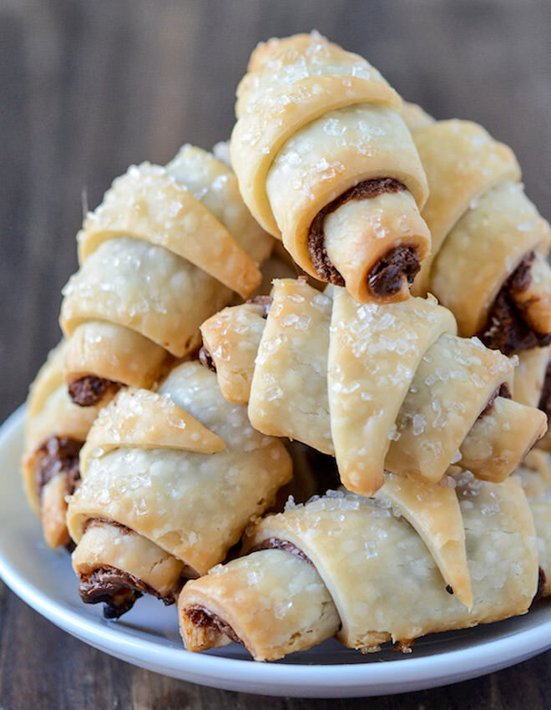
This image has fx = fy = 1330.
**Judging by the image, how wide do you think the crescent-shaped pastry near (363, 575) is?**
Roughly 0.029 m.

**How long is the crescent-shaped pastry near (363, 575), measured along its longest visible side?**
Roughly 0.068 m.

